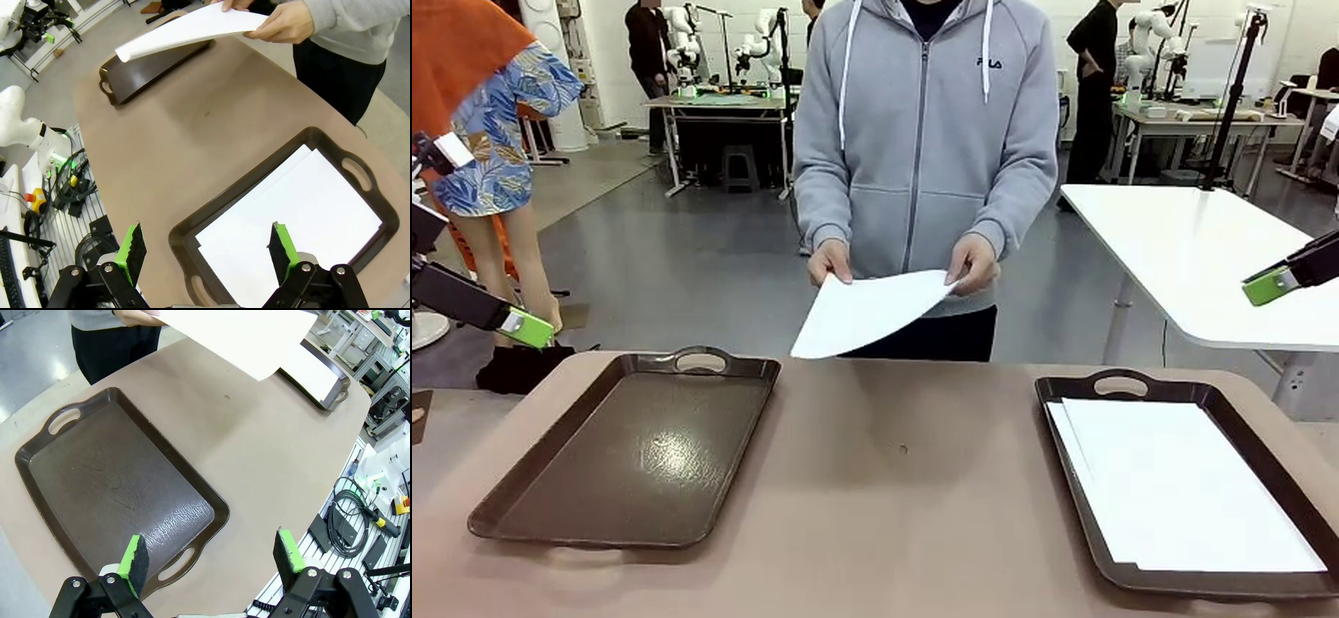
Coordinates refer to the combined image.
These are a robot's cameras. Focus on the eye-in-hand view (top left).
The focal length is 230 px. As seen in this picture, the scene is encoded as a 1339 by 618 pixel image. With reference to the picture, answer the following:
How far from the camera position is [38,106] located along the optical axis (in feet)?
9.093

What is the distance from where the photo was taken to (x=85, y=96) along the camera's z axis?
0.795 m

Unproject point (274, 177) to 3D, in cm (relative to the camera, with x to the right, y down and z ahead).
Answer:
(13.6, 3.4, 45.5)

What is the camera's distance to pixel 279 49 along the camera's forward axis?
5.760 feet

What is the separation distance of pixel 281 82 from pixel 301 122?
134 millimetres

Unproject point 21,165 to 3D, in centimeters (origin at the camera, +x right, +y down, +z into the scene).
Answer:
(-241.3, 5.4, 233.3)

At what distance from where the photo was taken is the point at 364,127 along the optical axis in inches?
48.91

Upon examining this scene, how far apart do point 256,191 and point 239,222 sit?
0.071 meters

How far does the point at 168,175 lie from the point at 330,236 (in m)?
0.373

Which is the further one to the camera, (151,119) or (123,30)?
(123,30)

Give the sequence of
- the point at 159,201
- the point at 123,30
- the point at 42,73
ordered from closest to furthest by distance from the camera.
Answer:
the point at 159,201 < the point at 123,30 < the point at 42,73

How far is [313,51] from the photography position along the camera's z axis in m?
0.599

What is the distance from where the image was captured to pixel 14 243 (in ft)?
2.291

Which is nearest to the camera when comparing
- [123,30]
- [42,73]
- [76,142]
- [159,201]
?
[159,201]

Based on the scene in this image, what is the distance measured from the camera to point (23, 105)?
654 millimetres

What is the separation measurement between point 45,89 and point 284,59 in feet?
11.298

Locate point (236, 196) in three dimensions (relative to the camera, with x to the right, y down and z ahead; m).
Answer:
(0.061, 0.071, 0.461)

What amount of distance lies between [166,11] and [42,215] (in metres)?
2.804

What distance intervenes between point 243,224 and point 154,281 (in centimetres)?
22.5

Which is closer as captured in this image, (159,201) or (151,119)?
(159,201)

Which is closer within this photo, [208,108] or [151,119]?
[208,108]

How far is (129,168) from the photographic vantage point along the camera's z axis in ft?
1.902

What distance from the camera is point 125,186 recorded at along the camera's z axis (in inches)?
22.07
